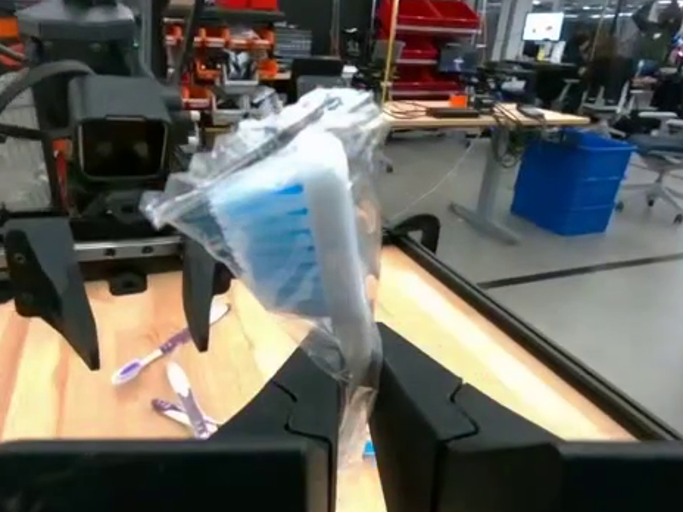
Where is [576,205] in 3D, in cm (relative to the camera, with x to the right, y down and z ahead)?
(150.9, -32.8, 319.4)

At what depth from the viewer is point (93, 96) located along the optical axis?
22.5 cm

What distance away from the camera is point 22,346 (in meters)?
0.483

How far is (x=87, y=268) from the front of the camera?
0.254m

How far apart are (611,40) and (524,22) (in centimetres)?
89.7

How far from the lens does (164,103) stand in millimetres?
242

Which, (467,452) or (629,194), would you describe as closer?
(467,452)

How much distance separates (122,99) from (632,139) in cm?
436.0

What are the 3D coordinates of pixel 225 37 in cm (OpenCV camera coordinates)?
(-50.1, -94.4, 201.3)

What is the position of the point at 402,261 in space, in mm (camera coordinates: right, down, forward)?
(94, 8, 756)

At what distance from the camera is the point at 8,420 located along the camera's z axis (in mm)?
393

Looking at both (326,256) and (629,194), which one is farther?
(629,194)

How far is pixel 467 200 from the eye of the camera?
3713 millimetres

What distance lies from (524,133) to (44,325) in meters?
3.156

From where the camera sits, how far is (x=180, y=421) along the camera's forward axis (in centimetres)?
41.4

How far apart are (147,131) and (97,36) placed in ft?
0.240

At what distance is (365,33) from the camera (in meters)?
4.700

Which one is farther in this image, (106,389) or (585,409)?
(585,409)

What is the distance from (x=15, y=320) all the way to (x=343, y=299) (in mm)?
592

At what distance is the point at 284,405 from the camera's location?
0.066 metres

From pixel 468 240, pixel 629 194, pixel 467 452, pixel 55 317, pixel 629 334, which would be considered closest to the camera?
pixel 467 452

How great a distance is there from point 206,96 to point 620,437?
6.784 feet

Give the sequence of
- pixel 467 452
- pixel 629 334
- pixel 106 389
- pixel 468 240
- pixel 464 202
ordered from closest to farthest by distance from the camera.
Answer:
pixel 467 452, pixel 106 389, pixel 629 334, pixel 468 240, pixel 464 202
